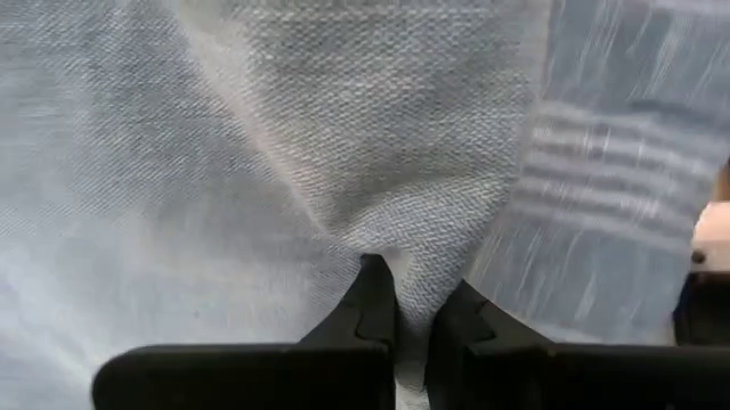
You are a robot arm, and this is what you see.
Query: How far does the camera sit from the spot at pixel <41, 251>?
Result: 140 mm
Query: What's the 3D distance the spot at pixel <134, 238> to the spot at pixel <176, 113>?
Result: 52 mm
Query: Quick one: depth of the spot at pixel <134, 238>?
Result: 139 mm
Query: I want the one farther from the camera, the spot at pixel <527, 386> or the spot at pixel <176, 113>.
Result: the spot at pixel <176, 113>
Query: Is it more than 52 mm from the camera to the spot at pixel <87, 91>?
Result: yes
